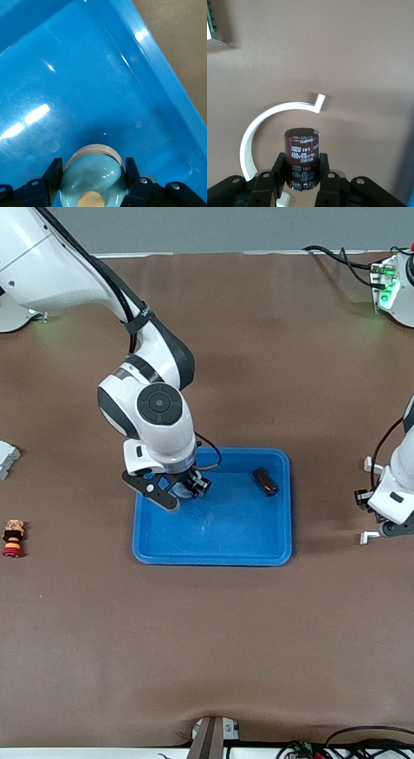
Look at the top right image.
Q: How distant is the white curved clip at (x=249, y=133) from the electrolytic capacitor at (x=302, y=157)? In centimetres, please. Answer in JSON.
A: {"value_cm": 12.9}
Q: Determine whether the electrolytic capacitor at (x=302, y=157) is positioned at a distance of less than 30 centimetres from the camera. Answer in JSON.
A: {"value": true}
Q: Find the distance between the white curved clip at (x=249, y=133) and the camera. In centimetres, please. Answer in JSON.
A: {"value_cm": 23.2}
